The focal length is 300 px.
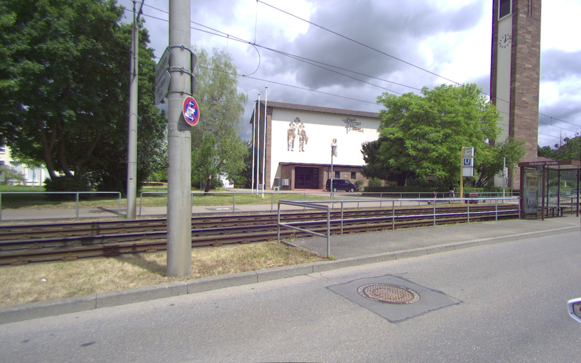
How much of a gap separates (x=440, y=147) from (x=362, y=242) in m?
21.8

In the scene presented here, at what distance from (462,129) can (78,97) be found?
29.4 m

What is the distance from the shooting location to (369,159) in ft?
106

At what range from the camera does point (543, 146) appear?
7195 cm

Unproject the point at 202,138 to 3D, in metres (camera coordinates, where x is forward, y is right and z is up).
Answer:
(21.28, -6.42, 3.12)

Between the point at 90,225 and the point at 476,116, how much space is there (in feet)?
122

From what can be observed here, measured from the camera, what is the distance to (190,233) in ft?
28.7

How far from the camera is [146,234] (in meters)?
8.09

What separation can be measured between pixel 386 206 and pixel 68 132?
66.2 ft

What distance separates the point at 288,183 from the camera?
47231 millimetres

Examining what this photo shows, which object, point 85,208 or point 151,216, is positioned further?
point 85,208

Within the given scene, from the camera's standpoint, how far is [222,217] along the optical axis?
12361mm

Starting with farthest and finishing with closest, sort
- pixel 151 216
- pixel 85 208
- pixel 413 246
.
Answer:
1. pixel 85 208
2. pixel 151 216
3. pixel 413 246

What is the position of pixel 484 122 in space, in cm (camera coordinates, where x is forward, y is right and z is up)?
(3280, 2107, 652)

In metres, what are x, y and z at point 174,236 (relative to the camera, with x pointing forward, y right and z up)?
(8.29, -3.30, -1.40)

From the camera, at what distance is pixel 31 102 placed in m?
12.4

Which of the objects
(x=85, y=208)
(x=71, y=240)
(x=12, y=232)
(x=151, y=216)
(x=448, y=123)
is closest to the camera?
(x=71, y=240)

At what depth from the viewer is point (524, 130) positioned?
4609 centimetres

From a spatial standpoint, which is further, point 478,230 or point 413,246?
point 478,230

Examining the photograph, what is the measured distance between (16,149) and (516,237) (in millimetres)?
21034

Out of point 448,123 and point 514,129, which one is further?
point 514,129

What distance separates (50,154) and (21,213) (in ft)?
20.2

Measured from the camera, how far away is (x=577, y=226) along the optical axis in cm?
1104
